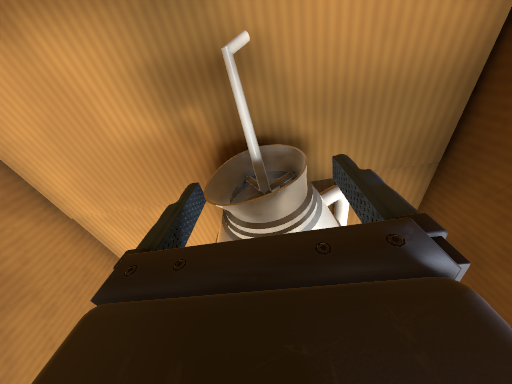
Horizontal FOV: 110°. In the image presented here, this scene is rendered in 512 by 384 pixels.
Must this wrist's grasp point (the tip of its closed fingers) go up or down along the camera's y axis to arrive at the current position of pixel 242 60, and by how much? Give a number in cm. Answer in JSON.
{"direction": "up", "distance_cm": 10.2}

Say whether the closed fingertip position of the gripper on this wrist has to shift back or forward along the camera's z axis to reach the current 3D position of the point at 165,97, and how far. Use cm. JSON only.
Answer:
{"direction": "forward", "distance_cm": 2.0}

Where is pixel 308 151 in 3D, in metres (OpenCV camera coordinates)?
(0.060, -0.046, 0.204)

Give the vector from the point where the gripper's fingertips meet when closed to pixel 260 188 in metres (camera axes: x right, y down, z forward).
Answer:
(-0.003, 0.007, -0.002)

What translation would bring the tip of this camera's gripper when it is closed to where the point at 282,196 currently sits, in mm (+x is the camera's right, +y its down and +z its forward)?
(11, 13, -36)

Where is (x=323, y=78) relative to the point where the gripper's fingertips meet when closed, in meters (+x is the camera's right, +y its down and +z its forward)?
(0.054, -0.091, 0.009)

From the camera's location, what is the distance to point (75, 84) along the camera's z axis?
16.7 cm

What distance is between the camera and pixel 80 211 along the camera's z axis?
27.0 centimetres

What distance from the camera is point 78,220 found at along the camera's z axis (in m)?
0.288

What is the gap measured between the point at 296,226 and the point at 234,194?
0.079 m

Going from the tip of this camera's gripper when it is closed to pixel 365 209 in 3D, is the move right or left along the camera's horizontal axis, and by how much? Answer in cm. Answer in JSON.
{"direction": "right", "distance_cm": 5.1}

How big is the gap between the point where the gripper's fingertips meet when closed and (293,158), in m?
0.032

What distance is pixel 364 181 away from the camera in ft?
0.329

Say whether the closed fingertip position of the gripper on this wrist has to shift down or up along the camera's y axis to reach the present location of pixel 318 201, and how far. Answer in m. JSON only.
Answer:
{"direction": "down", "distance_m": 0.018}

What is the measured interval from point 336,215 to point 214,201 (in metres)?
0.190

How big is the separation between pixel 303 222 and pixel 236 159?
8.2 cm

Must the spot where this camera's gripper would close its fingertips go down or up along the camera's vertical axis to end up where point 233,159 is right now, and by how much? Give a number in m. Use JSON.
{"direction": "up", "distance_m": 0.020}

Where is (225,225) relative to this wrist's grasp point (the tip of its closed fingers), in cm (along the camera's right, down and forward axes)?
(-3.3, 4.0, 0.6)

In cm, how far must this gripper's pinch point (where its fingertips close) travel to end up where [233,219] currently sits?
4.2

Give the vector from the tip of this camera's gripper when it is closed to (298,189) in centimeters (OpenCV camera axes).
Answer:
(2.3, 0.9, -2.9)
